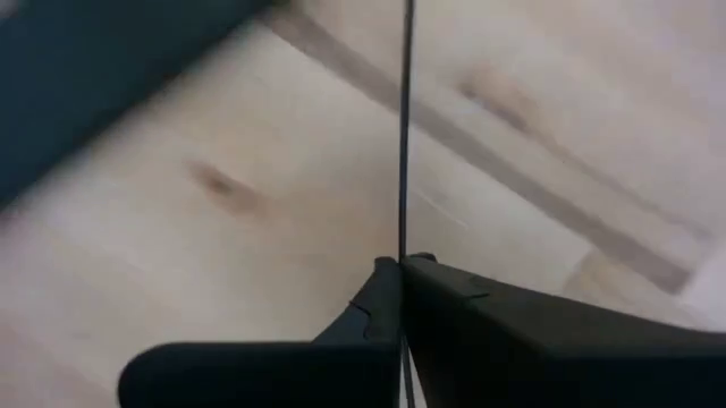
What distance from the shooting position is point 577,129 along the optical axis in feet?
0.372

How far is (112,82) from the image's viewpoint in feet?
0.384

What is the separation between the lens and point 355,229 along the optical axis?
0.121 meters

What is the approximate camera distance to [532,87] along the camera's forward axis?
0.371 ft

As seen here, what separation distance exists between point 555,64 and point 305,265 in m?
0.102

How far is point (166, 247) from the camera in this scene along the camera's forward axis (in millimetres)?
126

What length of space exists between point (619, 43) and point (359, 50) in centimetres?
8.0

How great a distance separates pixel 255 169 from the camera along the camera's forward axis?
121mm

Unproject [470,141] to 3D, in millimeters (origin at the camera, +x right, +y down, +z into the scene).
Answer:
(33, -21, 116)

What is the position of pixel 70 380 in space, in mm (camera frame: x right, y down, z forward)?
(-107, 63, 132)

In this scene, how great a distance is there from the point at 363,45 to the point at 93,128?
95 mm

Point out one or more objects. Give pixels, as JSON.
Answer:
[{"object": "thin black zip tie", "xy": [405, 136]}]

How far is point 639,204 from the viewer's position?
11.4cm

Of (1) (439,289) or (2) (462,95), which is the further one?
(2) (462,95)

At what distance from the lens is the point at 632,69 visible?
0.111 meters

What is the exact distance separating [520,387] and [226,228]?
0.106 m

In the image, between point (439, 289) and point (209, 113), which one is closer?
point (439, 289)
